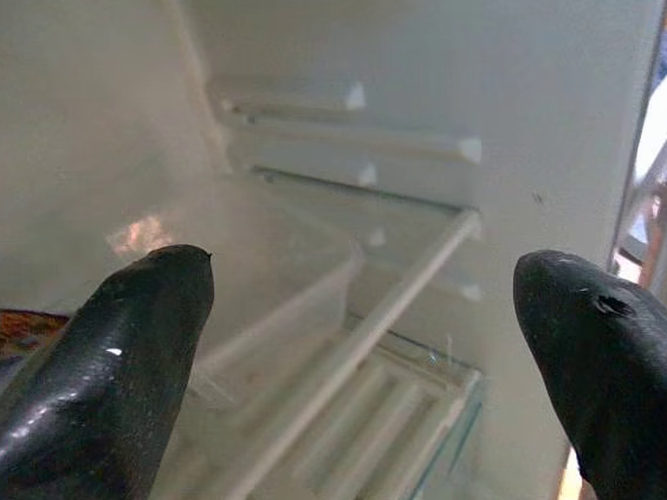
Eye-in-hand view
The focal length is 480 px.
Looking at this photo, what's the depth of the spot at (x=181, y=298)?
8.3 centimetres.

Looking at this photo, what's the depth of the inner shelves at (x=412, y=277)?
30.3 centimetres.

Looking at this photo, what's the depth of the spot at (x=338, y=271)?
25.2 centimetres.

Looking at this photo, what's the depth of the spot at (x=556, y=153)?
28.7 centimetres.

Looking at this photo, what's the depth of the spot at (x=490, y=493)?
56.3 centimetres.

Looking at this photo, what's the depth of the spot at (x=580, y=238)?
31.2 centimetres.

